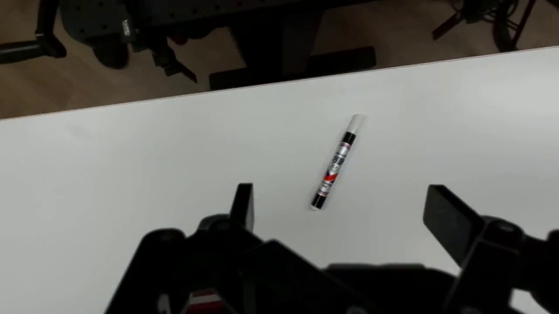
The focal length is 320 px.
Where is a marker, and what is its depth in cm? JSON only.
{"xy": [350, 135], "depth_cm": 44.9}
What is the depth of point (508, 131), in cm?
45.9
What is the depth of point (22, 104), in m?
1.23
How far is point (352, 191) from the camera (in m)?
0.47
